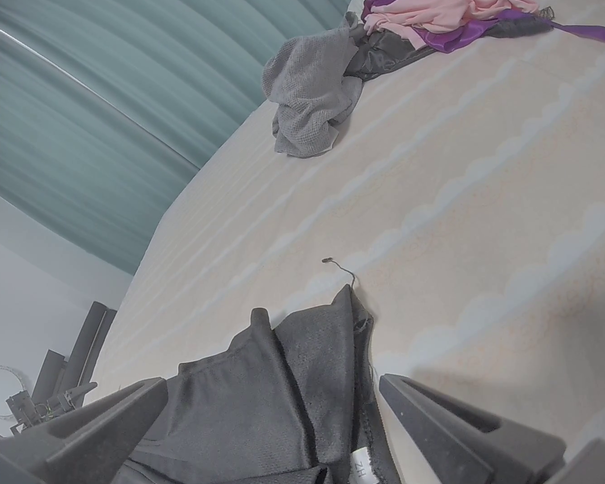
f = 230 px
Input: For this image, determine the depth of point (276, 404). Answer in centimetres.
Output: 12 centimeters.
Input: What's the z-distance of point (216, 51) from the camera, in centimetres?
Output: Its depth is about 112 centimeters.
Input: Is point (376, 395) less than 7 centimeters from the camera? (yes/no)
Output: No.
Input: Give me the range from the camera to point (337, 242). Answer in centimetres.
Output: About 19 centimeters from the camera.
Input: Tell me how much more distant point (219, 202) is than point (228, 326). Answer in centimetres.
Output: by 31 centimeters
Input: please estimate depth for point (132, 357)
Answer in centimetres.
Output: I'd say 41 centimeters.
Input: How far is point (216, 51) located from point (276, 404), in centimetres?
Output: About 166 centimeters apart.
